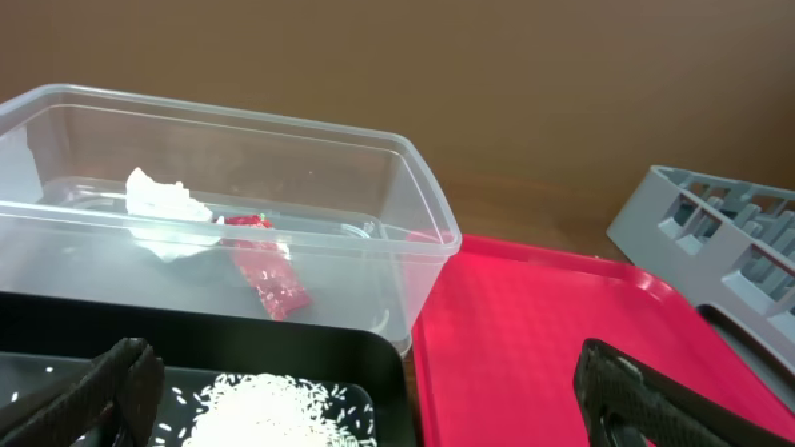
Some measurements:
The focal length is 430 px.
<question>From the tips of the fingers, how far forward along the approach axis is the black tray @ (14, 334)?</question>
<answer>approximately 11.8 cm</answer>
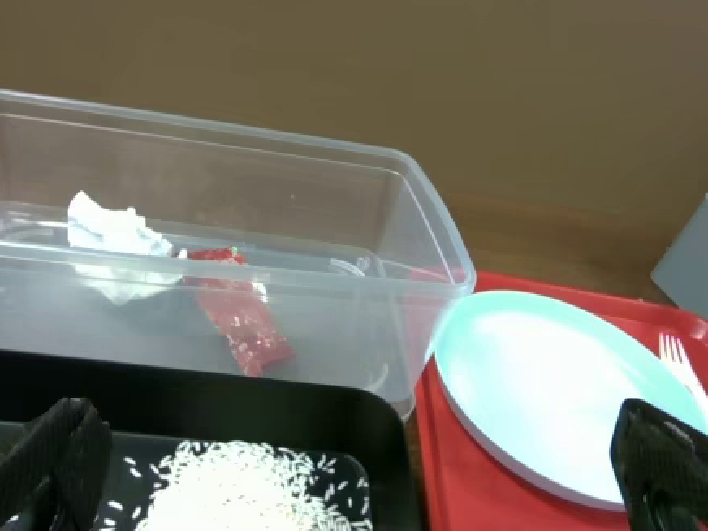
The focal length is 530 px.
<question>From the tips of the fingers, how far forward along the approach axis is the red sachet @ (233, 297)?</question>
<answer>approximately 14.0 cm</answer>
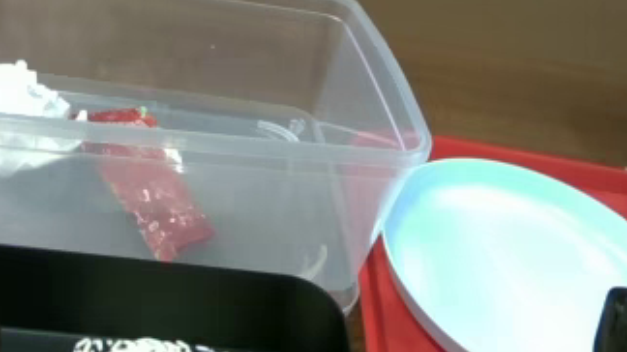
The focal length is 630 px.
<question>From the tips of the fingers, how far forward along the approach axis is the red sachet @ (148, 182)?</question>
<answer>approximately 14.4 cm</answer>
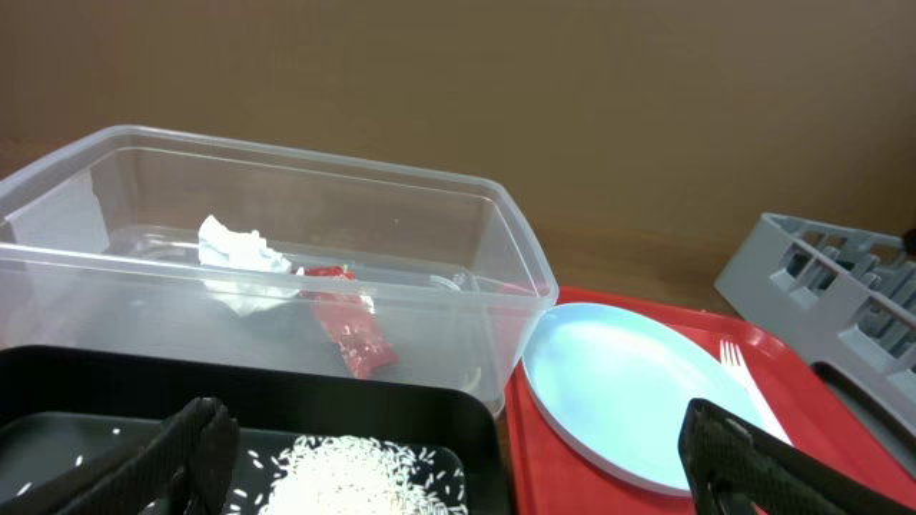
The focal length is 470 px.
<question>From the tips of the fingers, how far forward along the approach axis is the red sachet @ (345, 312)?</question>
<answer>approximately 14.3 cm</answer>
